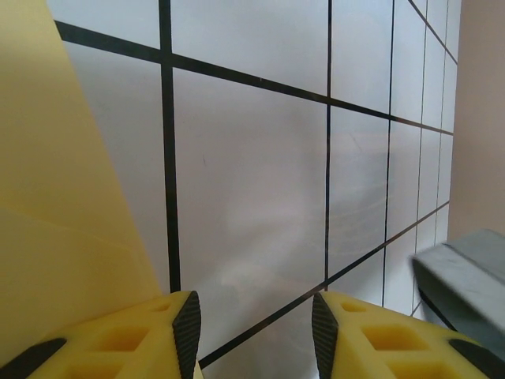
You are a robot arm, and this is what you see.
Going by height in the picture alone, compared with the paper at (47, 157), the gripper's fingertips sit lower.
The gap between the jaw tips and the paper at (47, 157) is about 2.7in.
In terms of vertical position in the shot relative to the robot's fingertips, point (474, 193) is further up.
